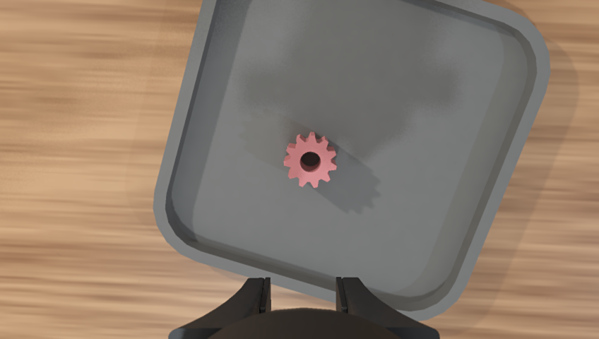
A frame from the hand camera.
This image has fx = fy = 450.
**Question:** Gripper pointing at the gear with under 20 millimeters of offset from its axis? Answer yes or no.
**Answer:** No.

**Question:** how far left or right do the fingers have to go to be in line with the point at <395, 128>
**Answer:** Right: 49 millimeters.

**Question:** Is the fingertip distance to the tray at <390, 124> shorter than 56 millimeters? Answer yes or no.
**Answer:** No.

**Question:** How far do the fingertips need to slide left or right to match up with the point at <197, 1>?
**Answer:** Left: 54 millimeters.

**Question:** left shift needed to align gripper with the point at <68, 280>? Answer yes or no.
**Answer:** Yes.

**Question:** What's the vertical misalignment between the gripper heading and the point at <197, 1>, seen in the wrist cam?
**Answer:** Up: 116 millimeters.

